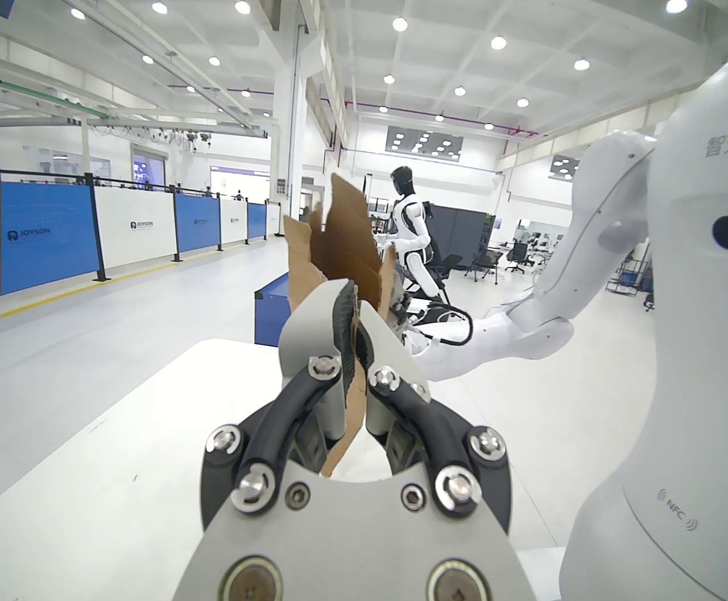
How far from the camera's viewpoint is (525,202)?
21.316 ft

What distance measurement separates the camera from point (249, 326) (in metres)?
2.36

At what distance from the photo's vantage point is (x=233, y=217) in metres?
5.13

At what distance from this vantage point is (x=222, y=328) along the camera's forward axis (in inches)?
89.57

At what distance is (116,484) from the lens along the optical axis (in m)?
0.35

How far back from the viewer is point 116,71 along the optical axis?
4462 mm

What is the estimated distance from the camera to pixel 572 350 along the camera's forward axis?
9.488 feet

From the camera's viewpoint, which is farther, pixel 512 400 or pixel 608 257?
pixel 512 400

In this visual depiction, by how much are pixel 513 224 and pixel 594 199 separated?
7516mm

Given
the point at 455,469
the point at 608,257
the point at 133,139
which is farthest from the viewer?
the point at 133,139

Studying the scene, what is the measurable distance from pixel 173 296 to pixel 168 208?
1.74 metres

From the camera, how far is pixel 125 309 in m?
2.37

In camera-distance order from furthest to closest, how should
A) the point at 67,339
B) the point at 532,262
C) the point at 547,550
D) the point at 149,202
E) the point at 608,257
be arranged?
the point at 532,262
the point at 149,202
the point at 67,339
the point at 547,550
the point at 608,257

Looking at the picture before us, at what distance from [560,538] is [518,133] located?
8.45m

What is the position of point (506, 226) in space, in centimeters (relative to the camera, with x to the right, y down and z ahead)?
(379.2, -203.6, 668.6)

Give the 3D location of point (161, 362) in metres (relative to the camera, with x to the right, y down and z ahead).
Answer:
(-1.258, 0.357, 1.726)

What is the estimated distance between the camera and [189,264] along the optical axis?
4.05 meters

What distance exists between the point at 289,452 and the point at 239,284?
3.62 m

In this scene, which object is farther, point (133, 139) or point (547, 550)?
point (133, 139)

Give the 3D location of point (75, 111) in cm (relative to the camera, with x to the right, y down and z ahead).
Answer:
(-485.6, -340.6, 420.9)

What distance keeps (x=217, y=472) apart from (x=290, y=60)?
271.05 inches

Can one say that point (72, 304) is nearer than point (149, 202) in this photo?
Yes

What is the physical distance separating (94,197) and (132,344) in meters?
1.99
